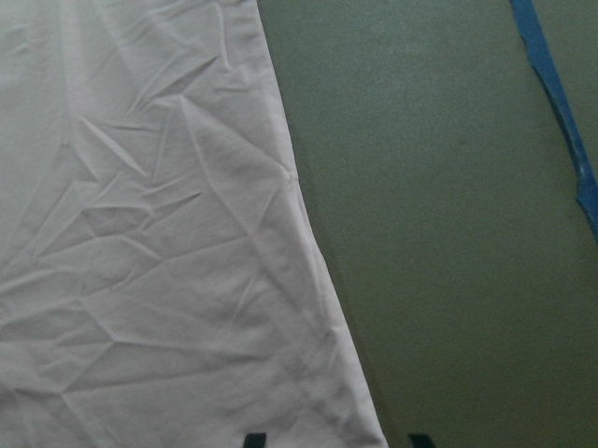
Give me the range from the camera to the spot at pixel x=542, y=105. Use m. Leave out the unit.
0.191
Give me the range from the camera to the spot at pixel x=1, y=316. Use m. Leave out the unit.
0.206
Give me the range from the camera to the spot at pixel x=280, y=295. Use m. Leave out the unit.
0.187
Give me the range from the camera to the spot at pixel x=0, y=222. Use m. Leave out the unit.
0.220
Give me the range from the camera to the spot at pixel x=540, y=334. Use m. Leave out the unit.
0.167
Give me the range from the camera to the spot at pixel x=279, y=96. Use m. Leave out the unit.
0.214
